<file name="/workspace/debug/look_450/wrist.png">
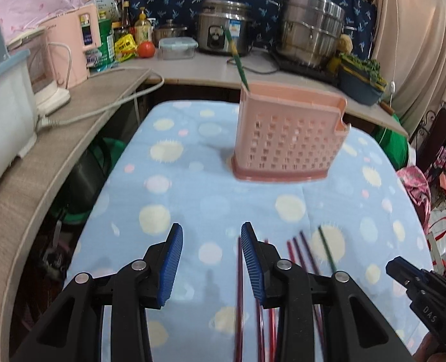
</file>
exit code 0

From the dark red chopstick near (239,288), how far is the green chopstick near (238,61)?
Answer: 0.287 meters.
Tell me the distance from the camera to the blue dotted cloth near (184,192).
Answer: 0.298 meters.
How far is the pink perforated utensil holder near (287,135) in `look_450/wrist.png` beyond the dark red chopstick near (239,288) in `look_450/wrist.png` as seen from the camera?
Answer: 0.048 meters.
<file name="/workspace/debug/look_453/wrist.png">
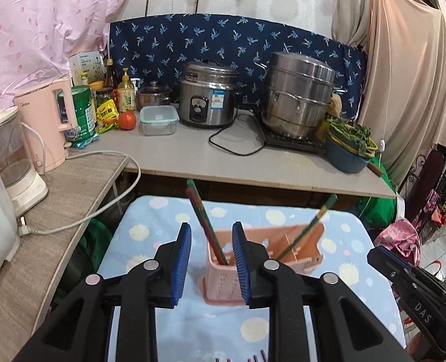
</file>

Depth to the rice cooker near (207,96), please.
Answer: 0.698 meters.
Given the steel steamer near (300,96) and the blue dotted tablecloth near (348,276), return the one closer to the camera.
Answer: The blue dotted tablecloth.
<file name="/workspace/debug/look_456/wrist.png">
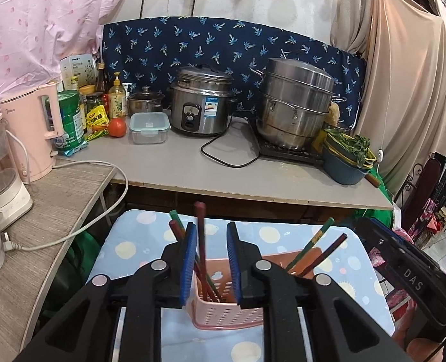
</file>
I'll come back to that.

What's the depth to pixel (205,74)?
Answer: 0.634 meters.
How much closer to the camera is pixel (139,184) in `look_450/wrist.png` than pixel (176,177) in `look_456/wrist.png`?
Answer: 0.245 meters.
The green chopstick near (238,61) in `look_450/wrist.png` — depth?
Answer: 0.226 meters.
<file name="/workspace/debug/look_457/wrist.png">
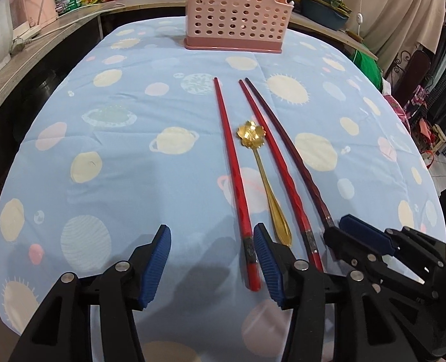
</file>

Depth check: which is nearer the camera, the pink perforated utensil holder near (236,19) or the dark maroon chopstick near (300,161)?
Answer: The dark maroon chopstick.
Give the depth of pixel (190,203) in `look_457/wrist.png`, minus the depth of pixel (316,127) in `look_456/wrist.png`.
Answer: -0.520 meters.
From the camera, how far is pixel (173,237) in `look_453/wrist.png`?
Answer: 0.411 meters.
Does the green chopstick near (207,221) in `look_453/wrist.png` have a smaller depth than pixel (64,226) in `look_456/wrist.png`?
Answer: Yes.
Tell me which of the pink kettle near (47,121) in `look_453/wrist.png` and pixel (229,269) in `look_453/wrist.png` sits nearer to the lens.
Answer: Pixel (229,269) in `look_453/wrist.png`.
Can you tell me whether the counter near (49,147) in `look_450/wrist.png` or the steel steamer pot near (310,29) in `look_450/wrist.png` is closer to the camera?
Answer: The counter.
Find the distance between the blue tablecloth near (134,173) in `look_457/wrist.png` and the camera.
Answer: 0.155 meters.
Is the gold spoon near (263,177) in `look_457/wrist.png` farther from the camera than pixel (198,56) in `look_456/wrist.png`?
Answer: No.
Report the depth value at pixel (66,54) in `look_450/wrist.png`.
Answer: 0.327 meters.
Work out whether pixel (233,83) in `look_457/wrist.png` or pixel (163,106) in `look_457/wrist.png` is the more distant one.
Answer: Pixel (233,83) in `look_457/wrist.png`.
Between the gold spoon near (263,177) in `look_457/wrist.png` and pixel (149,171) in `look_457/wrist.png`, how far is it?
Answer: 0.099 meters.
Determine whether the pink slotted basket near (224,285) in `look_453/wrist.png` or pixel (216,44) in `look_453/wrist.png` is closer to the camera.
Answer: The pink slotted basket near (224,285) in `look_453/wrist.png`.
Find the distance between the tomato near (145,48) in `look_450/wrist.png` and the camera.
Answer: 0.624 meters.
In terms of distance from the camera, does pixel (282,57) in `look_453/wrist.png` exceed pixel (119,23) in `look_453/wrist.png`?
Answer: No.
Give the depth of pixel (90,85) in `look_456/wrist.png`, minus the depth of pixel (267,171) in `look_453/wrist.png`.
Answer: 0.119 meters.
